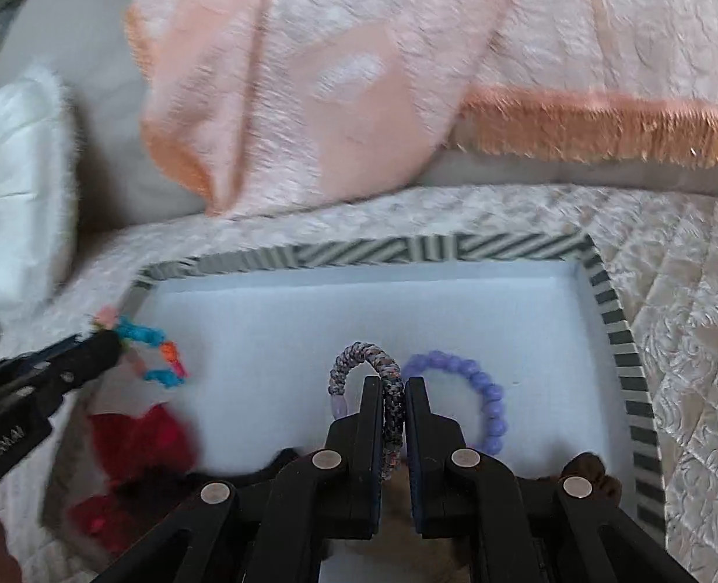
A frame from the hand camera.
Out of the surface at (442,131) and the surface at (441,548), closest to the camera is the surface at (441,548).
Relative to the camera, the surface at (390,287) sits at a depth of 22.8 cm.
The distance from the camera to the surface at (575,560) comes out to 4.3 cm.
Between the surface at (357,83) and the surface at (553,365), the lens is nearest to the surface at (553,365).
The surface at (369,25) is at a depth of 21.2 cm.
